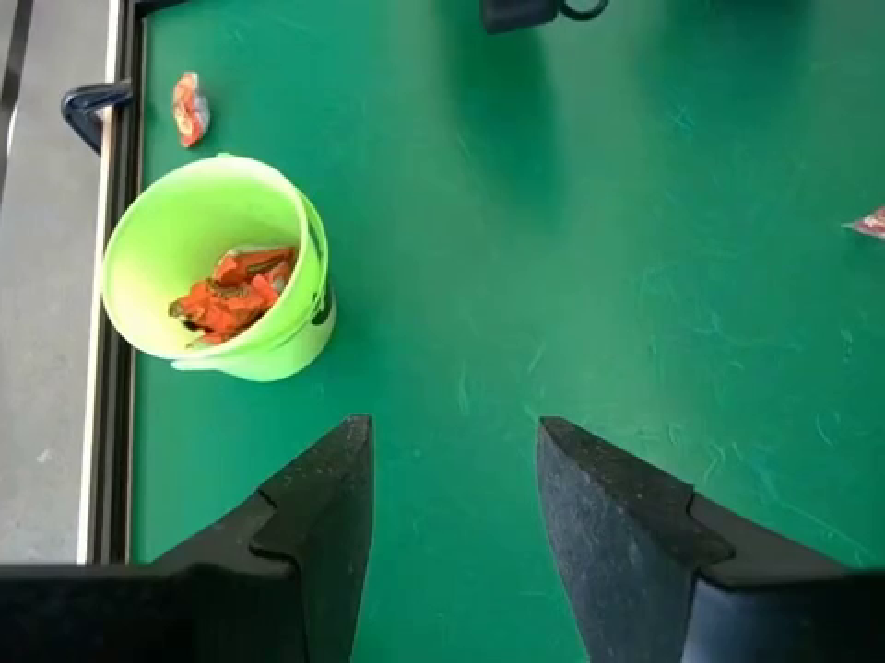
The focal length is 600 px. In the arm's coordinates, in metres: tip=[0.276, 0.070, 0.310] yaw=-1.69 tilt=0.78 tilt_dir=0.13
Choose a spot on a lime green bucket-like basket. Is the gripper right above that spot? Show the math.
Lime green bucket-like basket: pixel (224, 203)
Where the gripper would land: (535, 549)
Offset right in the image: about -0.202 m
Offset up in the image: about 0.243 m
Image right, in the arm's axes = (cos(yaw), sin(yaw)) = (cos(-1.69), sin(-1.69)) = (-0.119, -0.993)
Image up, in the arm's axes = (-sin(yaw), cos(yaw)) = (0.993, -0.119)
Move = offset right * image right + offset up * image up = -0.202 * (-0.119, -0.993) + 0.243 * (0.993, -0.119) = (0.265, 0.172) m
Goal = tip + move = (0.276, 0.070) + (0.265, 0.172) = (0.541, 0.242) m
Distance to move = sqrt(0.265^2 + 0.172^2) = 0.316 m
Lined up (within 0.02 m)? 0.316 >= 0.02, so no
